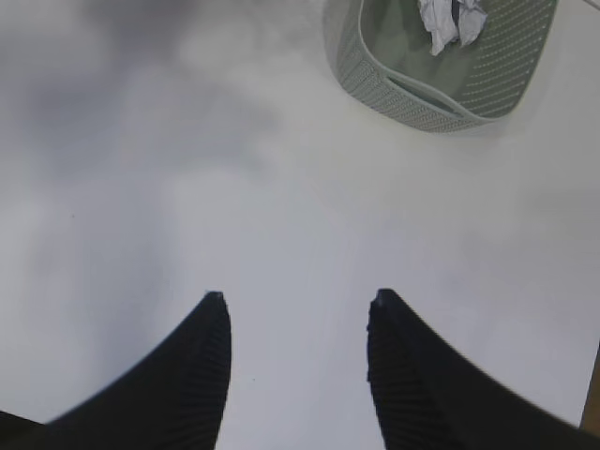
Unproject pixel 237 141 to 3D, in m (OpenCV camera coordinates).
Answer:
(-0.056, -0.058, 0.401)

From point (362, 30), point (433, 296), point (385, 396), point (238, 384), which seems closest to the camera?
point (385, 396)

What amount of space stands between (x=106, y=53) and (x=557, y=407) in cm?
52.6

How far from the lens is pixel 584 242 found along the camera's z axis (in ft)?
1.574

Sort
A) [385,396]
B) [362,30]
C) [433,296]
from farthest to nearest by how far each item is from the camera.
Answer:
1. [433,296]
2. [362,30]
3. [385,396]

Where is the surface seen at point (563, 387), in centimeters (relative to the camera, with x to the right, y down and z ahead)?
(25.8, 17.7, 45.6)

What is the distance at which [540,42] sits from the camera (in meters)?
0.372

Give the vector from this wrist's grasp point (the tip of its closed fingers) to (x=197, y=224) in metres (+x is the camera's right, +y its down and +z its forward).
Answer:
(-0.086, -0.011, 0.263)

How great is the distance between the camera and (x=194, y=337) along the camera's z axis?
9.2 centimetres

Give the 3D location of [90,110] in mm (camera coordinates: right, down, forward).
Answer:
(-171, -78, 374)

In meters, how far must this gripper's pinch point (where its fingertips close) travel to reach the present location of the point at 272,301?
0.279

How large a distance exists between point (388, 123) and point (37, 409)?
373 mm

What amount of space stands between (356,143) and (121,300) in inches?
9.56

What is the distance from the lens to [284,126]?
0.413 m

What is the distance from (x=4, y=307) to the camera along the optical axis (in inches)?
13.57

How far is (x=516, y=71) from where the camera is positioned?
387mm

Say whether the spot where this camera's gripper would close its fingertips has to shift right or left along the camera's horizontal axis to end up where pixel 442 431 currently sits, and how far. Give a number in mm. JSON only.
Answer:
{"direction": "right", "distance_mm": 21}

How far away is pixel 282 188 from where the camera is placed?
1.332 feet

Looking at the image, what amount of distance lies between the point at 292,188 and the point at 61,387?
0.779 feet

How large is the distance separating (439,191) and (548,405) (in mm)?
234

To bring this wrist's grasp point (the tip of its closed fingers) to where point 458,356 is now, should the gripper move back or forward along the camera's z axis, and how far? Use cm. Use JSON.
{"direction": "back", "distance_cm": 3.6}

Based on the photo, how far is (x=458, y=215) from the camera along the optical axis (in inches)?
17.60

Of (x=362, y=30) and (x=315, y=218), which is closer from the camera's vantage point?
(x=362, y=30)

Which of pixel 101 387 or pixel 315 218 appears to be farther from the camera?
pixel 315 218

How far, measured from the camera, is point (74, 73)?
37.4 cm

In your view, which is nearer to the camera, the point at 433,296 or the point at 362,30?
the point at 362,30

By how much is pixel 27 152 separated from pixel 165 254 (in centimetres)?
13.1
